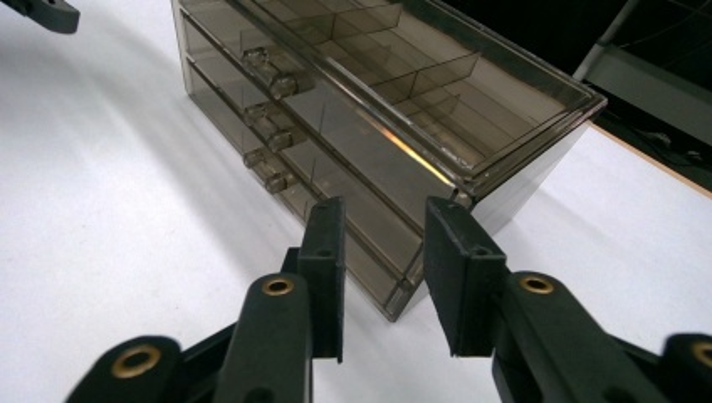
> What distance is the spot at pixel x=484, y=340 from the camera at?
7.6 cm
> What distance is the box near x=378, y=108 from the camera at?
14.0 cm
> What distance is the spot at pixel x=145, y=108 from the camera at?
26.8 cm
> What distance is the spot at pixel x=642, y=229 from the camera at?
28.9 cm
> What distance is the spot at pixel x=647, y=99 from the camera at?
141.7 cm
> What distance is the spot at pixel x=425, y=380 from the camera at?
18.2 cm
